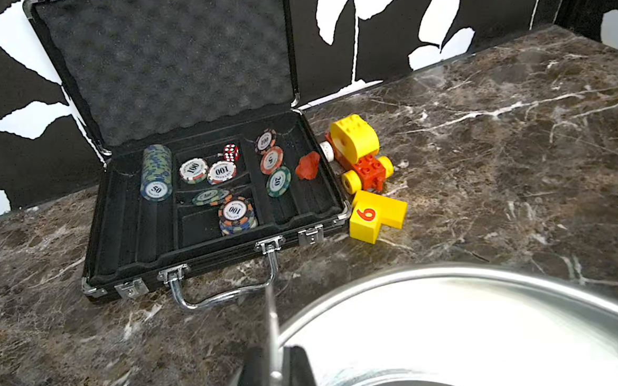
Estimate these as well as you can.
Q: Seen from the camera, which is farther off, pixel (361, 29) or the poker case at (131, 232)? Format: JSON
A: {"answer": "pixel (361, 29)"}
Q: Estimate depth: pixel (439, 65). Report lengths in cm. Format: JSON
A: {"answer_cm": 64.0}
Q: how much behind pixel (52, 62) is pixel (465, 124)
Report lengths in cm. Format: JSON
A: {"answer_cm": 14.0}
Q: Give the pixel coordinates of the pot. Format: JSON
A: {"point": [492, 278]}
